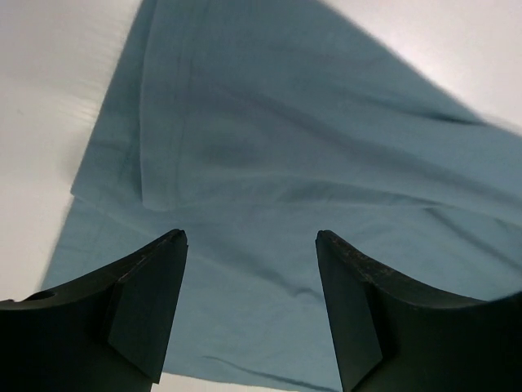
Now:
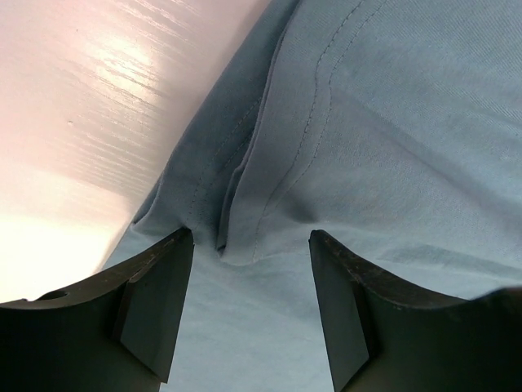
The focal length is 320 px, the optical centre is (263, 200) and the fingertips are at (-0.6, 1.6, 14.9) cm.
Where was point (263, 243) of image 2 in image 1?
[176, 193]
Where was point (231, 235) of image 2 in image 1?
[144, 183]
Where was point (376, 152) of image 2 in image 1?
[238, 108]
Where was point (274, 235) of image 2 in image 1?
[185, 186]
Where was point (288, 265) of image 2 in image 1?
[210, 217]
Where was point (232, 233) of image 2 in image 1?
[145, 181]
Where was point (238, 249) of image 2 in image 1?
[154, 195]
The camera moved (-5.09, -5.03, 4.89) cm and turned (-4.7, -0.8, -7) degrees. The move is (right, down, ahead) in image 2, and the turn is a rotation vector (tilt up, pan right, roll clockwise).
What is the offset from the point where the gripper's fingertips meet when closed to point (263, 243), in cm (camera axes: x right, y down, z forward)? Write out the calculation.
In image 1: (176, 193)
Lens distortion: small
Corrected for the turn = (176, 193) rotated by (4.7, 0.8, 7) degrees = (183, 156)
Parallax in y = 156 − 243 = -87 px
Pixels from centre = 156 − 200 = -44 px
Depth = (focal length × move down − pixels from centre × move ahead) ÷ parallax = (320 × (-5.03) − (-44) × 4.89) ÷ (-87) = (-1609.6 − (-215.16)) ÷ (-87) = -1394.44 ÷ (-87) = 16.0 cm
Right of the camera = (x − centre x) × depth ÷ focal length = (263 − 263) × 16.0 ÷ 320 = 0.0 cm
Down from the camera = (y − centre y) × depth ÷ focal length = (243 − 200) × 16.0 ÷ 320 = 2.1 cm
Offset = (right, down, depth) − fingertips = (0.0, 2.1, 16.0) − (-0.6, 1.6, 14.9) = (0.6, 0.5, 1.1) cm
Between the fingers? maybe
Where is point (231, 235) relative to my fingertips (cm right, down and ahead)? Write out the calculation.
In image 1: (144, 183)
Lens distortion: small
Corrected for the turn = (144, 183) rotated by (4.7, 0.8, 7) degrees = (153, 142)
Parallax in y = 142 − 235 = -93 px
Pixels from centre = 142 − 200 = -58 px
Depth = (focal length × move down − pixels from centre × move ahead) ÷ parallax = (320 × (-5.03) − (-58) × 4.89) ÷ (-93) = (-1609.6 − (-283.62)) ÷ (-93) = -1325.98 ÷ (-93) = 14.3 cm
Right of the camera = (x − centre x) × depth ÷ focal length = (231 − 263) × 14.3 ÷ 320 = -1.4 cm
Down from the camera = (y − centre y) × depth ÷ focal length = (235 − 200) × 14.3 ÷ 320 = 1.6 cm
Offset = (right, down, depth) − fingertips = (-1.4, 1.6, 14.3) − (-0.6, 1.6, 14.9) = (-0.8, 0.0, -0.6) cm
Between the fingers? yes
